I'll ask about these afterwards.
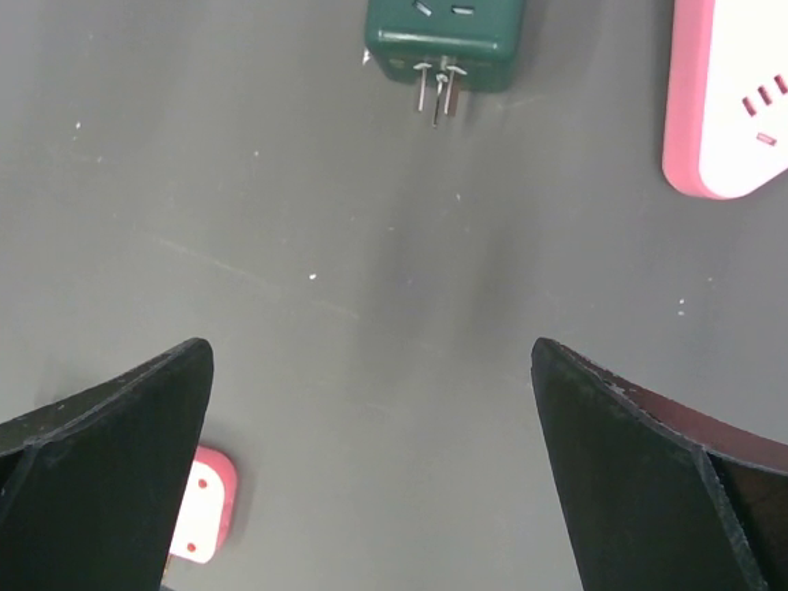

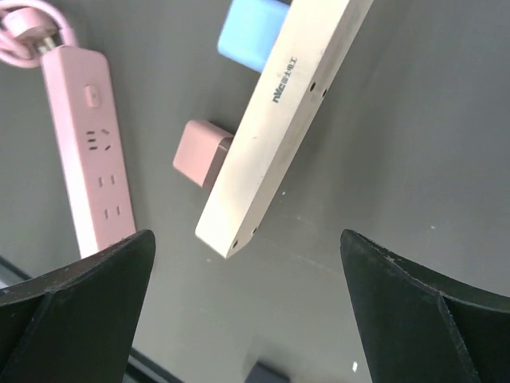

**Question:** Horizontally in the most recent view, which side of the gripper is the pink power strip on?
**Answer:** left

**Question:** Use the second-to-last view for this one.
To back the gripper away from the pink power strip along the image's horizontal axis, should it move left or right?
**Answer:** left

